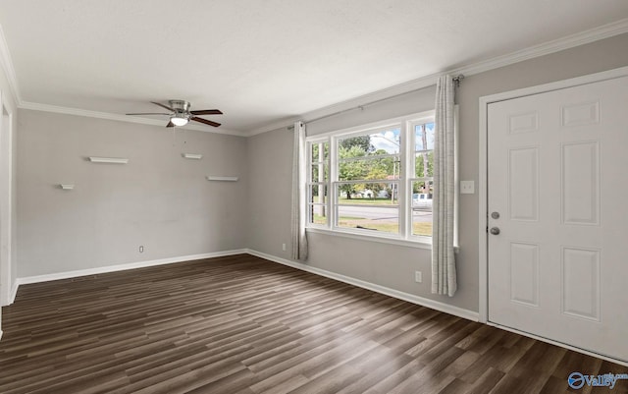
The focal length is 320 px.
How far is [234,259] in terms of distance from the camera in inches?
252

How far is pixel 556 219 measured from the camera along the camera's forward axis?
112 inches

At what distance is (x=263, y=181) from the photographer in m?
6.67

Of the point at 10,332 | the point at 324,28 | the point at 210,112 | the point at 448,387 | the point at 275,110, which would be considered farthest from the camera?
the point at 275,110

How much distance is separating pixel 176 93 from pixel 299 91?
170 centimetres

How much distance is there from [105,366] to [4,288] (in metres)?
2.34

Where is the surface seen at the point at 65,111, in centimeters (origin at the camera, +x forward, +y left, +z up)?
(505, 398, 137)

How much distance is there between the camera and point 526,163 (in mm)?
3012

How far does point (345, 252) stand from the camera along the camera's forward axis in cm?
486

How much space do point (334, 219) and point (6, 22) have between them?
13.9ft

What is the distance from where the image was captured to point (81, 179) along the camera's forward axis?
5.22m

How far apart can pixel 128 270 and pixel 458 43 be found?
5924 millimetres

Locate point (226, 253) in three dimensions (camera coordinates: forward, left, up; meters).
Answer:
(6.84, 1.90, -1.23)

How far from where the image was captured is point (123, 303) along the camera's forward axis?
393 centimetres

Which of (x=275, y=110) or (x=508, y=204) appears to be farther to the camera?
(x=275, y=110)

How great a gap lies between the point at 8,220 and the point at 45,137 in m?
1.77

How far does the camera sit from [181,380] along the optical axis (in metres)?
2.29

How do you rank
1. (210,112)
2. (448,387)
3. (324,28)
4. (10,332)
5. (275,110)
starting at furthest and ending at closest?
(275,110) > (210,112) > (10,332) > (324,28) > (448,387)

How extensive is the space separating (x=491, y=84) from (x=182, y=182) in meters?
5.43

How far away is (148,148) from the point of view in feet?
19.2

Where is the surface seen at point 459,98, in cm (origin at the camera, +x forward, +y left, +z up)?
(348, -161, 108)

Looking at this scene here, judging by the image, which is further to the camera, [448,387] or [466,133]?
[466,133]

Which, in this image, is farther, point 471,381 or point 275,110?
point 275,110
